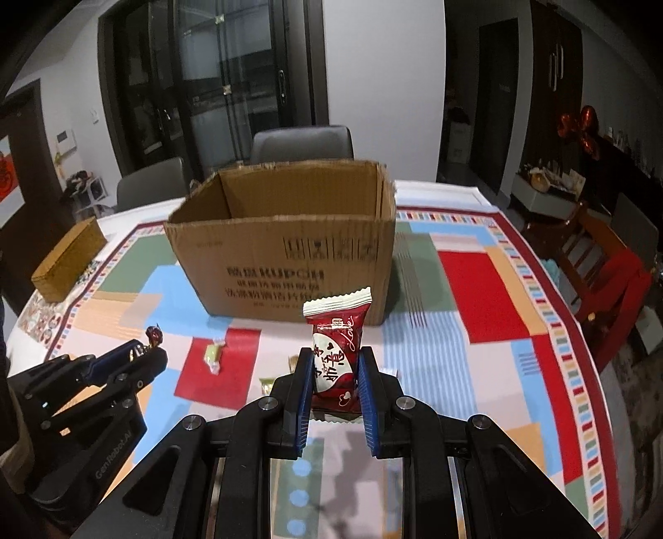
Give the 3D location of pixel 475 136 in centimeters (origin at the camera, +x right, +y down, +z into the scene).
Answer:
(179.2, -191.6, 250.6)

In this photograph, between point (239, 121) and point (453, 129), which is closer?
point (239, 121)

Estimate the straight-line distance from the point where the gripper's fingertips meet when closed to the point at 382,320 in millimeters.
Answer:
188

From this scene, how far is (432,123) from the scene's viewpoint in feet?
3.487

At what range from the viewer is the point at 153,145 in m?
1.521

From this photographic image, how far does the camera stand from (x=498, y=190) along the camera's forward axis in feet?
7.299

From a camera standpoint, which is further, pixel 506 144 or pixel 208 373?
pixel 506 144

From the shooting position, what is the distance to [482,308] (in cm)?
31.1

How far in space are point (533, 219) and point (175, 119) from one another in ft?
9.604

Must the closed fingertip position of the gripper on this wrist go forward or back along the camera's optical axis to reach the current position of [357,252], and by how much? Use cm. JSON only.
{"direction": "forward", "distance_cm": 9.0}

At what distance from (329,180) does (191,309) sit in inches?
10.54

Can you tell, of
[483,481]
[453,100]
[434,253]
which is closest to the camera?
[483,481]

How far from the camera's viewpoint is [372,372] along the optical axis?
0.092 m

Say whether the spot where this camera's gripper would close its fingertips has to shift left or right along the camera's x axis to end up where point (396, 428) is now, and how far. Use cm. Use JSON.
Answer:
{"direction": "right", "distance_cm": 1.7}

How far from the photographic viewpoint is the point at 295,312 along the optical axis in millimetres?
293

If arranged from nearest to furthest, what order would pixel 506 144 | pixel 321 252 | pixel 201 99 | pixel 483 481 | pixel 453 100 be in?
pixel 483 481 < pixel 321 252 < pixel 201 99 < pixel 506 144 < pixel 453 100

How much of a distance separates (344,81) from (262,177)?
3.491 feet

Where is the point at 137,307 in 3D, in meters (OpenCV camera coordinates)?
(-0.336, 0.037, 0.340)

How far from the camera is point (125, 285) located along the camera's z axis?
1.260 feet

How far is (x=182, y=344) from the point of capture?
290 mm

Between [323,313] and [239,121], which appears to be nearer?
[323,313]

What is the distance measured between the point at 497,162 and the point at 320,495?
310.1 centimetres

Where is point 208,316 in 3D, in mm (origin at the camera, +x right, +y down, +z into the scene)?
(-175, 43, 322)

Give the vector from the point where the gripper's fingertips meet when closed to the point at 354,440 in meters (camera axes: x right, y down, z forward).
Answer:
(0.017, 0.109, 0.080)

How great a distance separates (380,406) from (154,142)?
7.974ft

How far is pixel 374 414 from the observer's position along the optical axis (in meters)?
0.071

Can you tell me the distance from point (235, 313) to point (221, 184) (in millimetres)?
187
